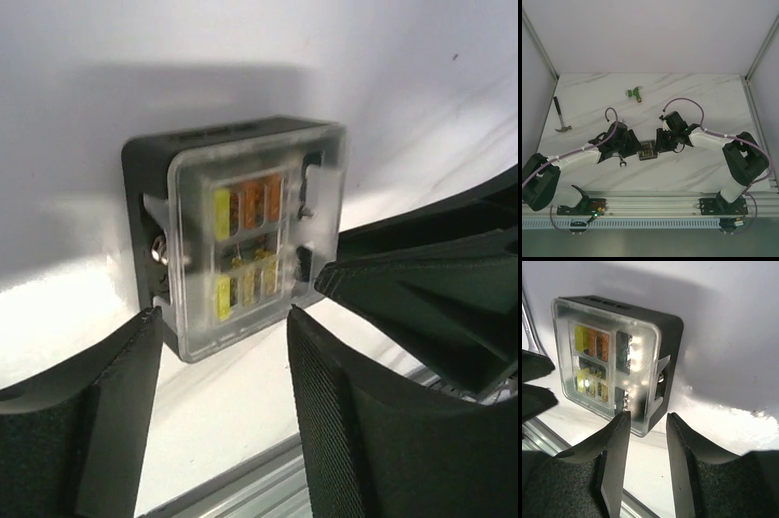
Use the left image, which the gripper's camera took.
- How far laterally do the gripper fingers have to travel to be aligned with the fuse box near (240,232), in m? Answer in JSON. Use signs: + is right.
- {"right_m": 0.013}
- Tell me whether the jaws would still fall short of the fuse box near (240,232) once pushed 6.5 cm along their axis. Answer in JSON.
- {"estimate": false}
